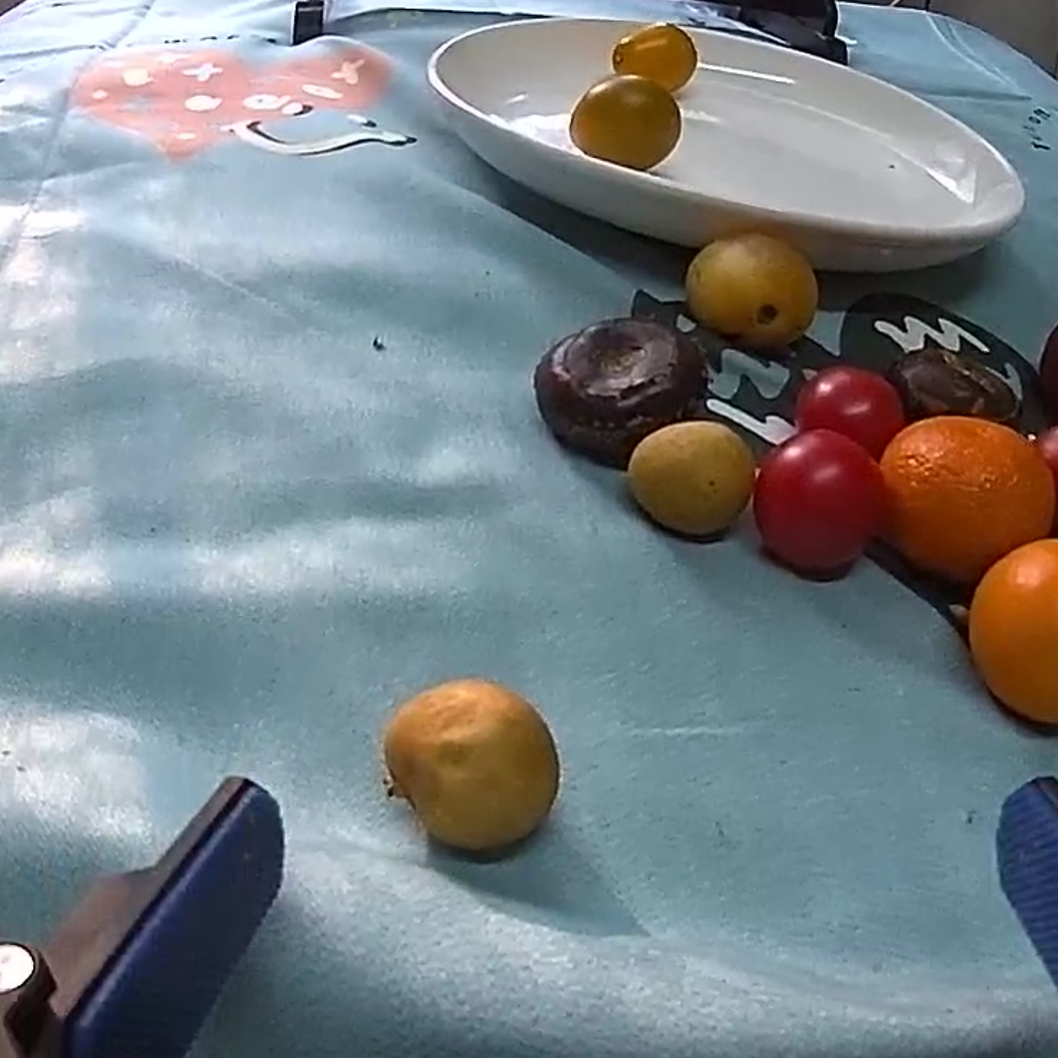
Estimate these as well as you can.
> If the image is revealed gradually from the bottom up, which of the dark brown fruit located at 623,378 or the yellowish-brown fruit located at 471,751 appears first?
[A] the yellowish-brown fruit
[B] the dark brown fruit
[A] the yellowish-brown fruit
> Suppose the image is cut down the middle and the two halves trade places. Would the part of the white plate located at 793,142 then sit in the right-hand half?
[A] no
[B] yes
[A] no
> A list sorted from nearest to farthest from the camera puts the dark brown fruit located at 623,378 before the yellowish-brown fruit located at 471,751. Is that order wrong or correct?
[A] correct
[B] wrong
[B] wrong
